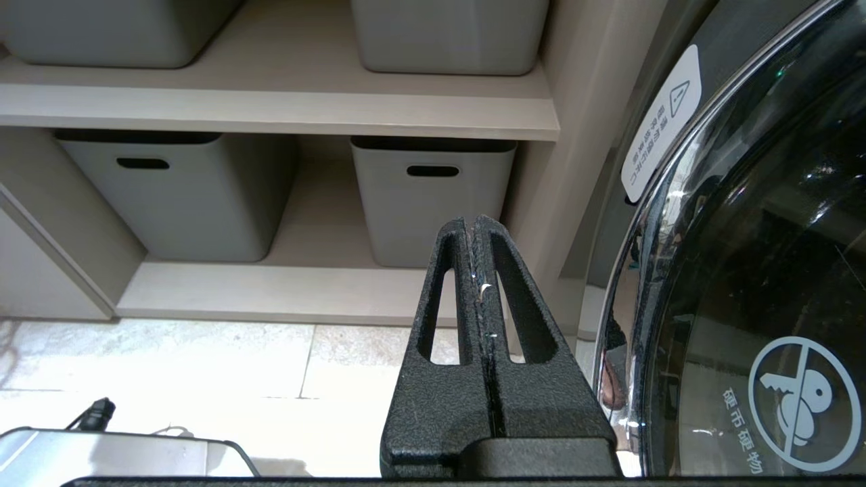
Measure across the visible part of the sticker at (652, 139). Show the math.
Physical size ~ 9.0 cm
Edges: (624, 185), (699, 66)
Apparent size = sqrt((699 - 624)**2 + (185 - 66)**2) = 141 px
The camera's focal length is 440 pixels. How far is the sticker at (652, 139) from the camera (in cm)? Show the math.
Depth = focal length * physical size / apparent size = 440 * 9.0 / 141 = 28.1 cm
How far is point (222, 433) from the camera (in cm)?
69.9
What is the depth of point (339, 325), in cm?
82.6
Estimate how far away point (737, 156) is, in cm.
21.9
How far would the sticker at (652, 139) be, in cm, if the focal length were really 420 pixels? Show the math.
Depth = focal length * physical size / apparent size = 420 * 9.0 / 141 = 26.8 cm
